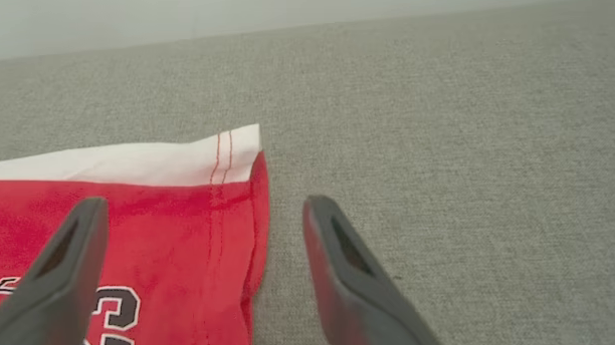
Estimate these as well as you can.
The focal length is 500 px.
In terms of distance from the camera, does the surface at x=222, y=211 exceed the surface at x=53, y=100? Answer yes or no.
No.
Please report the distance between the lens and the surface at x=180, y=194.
About 19.0 centimeters from the camera.
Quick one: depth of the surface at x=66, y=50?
I'd estimate 48.7 centimeters.
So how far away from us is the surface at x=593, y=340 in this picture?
I'd estimate 16.8 centimeters.
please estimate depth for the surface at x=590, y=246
Its depth is about 19.3 centimeters.
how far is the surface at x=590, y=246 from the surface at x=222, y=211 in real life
Best guess: 13.2 centimeters.
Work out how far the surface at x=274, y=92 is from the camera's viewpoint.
Maybe 27.0 centimeters.
